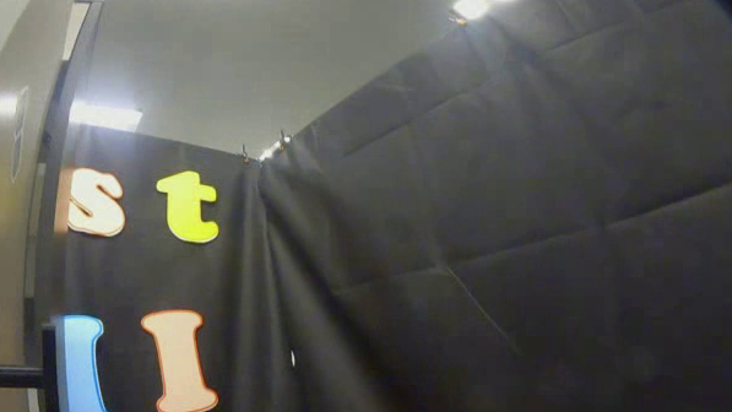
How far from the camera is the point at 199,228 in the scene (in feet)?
3.52

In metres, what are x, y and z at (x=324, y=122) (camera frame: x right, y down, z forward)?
(-0.115, -0.295, 1.192)

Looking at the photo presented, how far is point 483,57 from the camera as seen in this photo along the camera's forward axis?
84.6 centimetres

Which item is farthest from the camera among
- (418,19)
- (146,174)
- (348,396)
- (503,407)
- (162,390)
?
(418,19)

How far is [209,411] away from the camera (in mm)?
806

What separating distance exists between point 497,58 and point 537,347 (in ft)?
2.21

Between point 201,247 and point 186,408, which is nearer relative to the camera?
point 186,408

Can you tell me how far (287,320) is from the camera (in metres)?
1.07

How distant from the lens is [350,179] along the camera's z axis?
3.472ft

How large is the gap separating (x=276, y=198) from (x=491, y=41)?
0.86 metres

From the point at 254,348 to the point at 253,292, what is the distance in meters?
0.19

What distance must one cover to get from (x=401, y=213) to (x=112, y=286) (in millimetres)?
726

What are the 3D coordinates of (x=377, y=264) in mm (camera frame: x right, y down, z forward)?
(28, 153, 923)

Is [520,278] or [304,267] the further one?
[304,267]

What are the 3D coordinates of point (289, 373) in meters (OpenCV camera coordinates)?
(-0.194, 0.531, 0.993)

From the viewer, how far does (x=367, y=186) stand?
39.65 inches

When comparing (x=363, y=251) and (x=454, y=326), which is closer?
(x=454, y=326)

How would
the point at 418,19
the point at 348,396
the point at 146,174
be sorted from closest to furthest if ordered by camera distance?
the point at 348,396 → the point at 146,174 → the point at 418,19

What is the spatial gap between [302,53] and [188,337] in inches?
63.36

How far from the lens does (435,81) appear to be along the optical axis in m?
0.93

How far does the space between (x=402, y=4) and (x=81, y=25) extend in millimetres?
1723

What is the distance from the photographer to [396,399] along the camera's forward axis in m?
0.79

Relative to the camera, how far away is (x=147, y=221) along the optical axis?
95.1 cm
